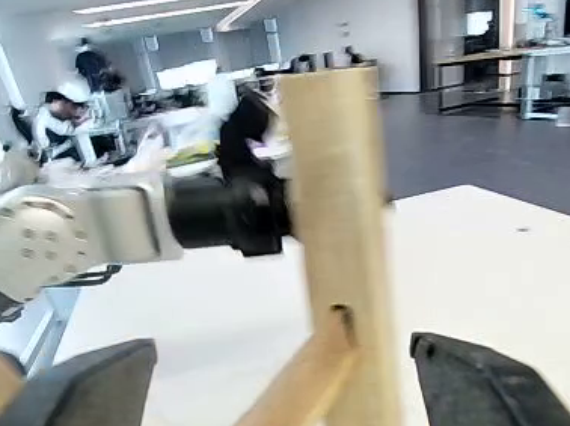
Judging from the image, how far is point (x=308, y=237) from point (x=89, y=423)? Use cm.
Roughly 13.4 centimetres in a straight line.
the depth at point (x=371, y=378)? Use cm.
Around 19.6 centimetres.
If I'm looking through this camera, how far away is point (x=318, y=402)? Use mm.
That's 173 millimetres.
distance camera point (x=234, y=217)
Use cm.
That's 29.4 centimetres.
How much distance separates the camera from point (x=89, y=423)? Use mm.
Maybe 68 millimetres.
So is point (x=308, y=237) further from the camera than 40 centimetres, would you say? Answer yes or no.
No
